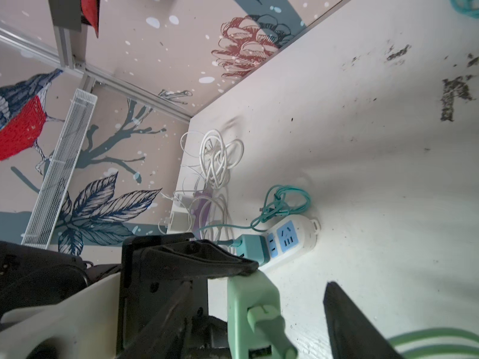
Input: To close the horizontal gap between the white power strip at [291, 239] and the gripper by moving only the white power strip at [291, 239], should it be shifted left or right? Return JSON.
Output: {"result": "left"}
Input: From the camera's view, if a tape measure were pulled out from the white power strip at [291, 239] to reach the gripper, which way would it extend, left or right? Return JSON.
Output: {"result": "left"}
